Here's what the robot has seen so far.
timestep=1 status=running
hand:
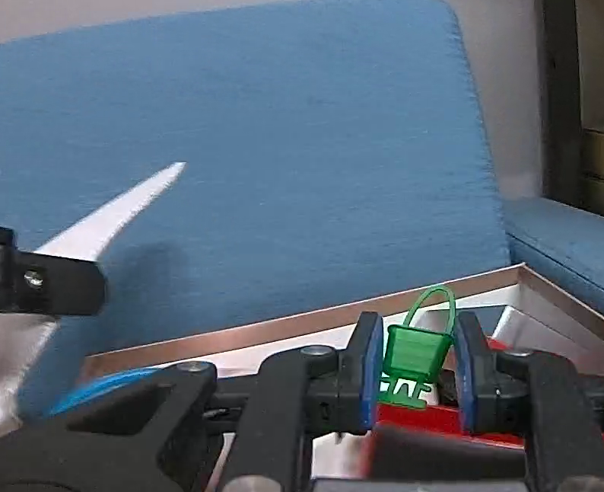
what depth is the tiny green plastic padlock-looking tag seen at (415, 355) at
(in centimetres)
About 13.0 centimeters
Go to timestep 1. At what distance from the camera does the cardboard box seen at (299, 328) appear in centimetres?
About 35.7 centimeters
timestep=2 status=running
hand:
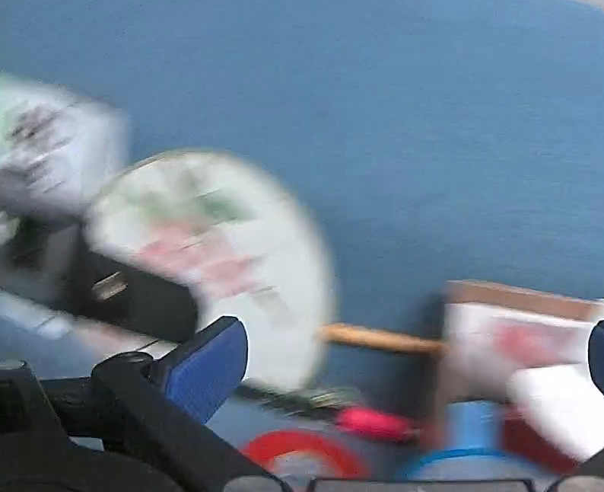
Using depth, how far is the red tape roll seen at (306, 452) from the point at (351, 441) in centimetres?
About 5.3 centimeters
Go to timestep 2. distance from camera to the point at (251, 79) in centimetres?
About 38.4 centimeters
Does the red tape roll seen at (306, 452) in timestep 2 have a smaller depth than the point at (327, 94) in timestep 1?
Yes
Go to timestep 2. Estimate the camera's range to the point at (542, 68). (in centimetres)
About 36.2 centimeters
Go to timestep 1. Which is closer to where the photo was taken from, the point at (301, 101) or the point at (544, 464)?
The point at (544, 464)
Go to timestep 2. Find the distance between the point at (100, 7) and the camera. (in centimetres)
About 40.2 centimeters
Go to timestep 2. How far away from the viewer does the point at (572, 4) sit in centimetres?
About 36.7 centimeters
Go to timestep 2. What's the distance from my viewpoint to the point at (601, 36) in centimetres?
About 36.0 centimeters
